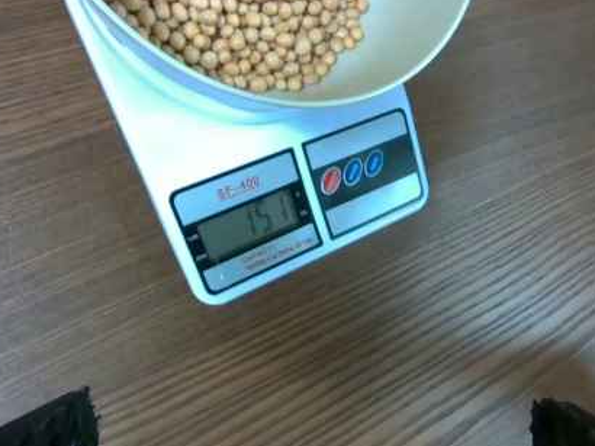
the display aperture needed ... 0.8 inches.
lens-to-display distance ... 9.5 inches.
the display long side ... 2.0 inches.
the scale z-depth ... 9.6 inches.
